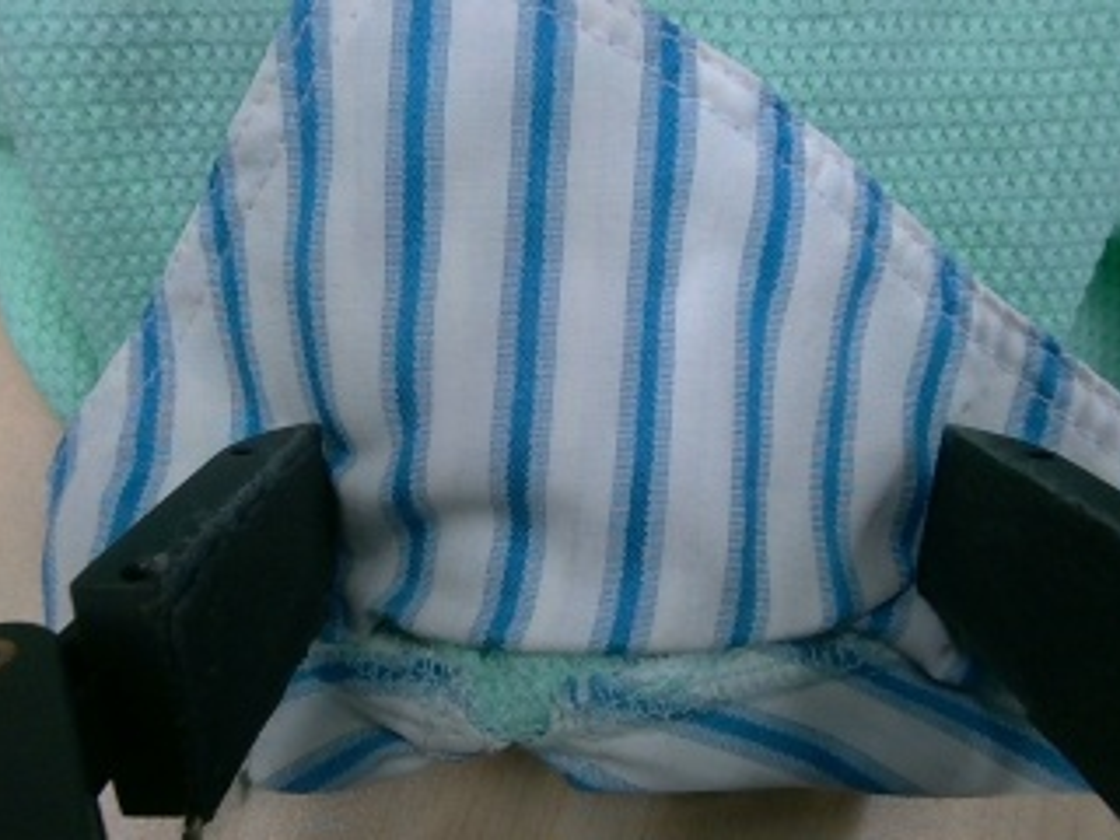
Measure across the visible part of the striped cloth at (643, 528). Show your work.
Physical size ≈ 11.4 cm
Opposite edges: (204, 202), (996, 790)
Size in pixels = √((996 − 204)² + (790 − 202)²) = 986 px
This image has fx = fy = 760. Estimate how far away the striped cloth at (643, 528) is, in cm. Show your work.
Distance from the camera = focal length × physical size / size in pixels = 760 × 11.4 / 986 = 8.8 cm
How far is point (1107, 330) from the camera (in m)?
0.113
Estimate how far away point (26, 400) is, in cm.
11.3
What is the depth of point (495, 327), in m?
0.084
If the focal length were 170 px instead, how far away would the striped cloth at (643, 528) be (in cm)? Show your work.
Distance from the camera = focal length × physical size / size in pixels = 170 × 11.4 / 986 = 2.0 cm
